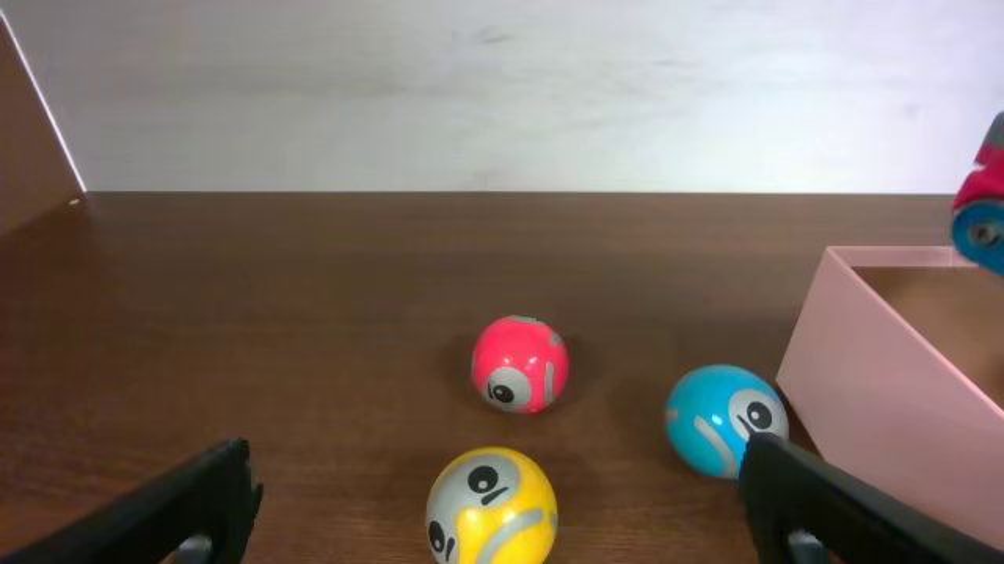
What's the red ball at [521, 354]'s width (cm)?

My estimate is 5.5cm.

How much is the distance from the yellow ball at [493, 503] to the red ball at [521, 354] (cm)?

Roughly 10.1cm in a straight line.

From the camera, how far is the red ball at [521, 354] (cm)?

The depth is 29.1cm.

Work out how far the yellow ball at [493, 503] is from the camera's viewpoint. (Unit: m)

Roughly 0.203m.

